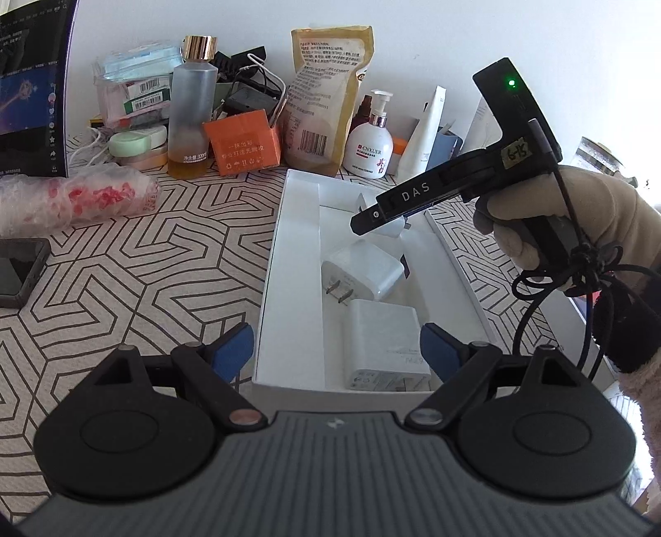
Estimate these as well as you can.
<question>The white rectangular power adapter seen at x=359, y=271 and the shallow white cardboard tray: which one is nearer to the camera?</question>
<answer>the shallow white cardboard tray</answer>
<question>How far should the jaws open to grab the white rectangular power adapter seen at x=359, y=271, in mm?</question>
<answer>~54 mm</answer>
